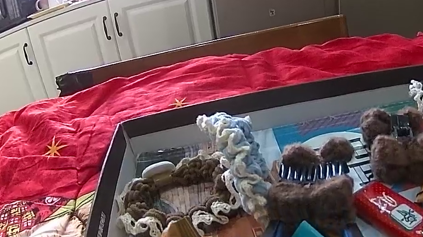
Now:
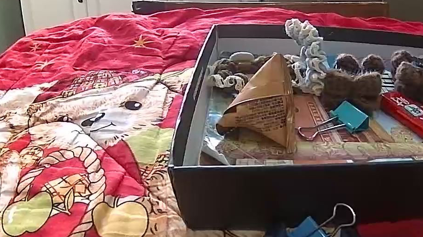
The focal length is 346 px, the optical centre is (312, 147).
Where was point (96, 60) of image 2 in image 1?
[10, 184]
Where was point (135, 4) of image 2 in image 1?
[58, 80]
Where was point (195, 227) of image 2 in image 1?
out of view
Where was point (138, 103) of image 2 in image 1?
out of view
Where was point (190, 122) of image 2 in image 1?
out of view
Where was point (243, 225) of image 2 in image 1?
out of view
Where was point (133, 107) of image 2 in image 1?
out of view
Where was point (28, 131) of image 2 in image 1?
out of view
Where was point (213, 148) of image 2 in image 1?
out of view
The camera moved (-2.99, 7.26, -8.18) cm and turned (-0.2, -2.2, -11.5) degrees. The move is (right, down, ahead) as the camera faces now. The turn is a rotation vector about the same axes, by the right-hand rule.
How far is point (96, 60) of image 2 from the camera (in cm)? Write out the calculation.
In image 1: (10, 184)
Lens distortion: too large to triangulate
Depth ≈ 31.2 cm
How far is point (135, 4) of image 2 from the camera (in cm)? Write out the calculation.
In image 1: (58, 80)
Lens distortion: too large to triangulate
Depth ≈ 49.8 cm
